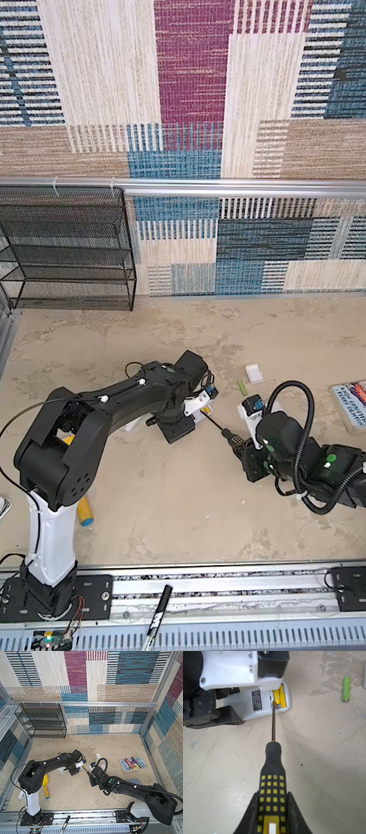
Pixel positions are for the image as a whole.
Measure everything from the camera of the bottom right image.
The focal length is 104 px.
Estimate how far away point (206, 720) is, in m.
0.126
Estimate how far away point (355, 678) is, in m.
0.186
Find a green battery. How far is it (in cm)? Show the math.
Pixel: (346, 688)
Edge pixels: (345, 702), (346, 676)
Apparent span = sqrt((346 - 345)^2 + (702 - 676)^2) = 26 px
True span ≈ 4.5 cm
Depth = focal length * true span / apparent span = 104 * 4.5 / 26 = 18.0 cm
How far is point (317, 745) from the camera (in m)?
0.171
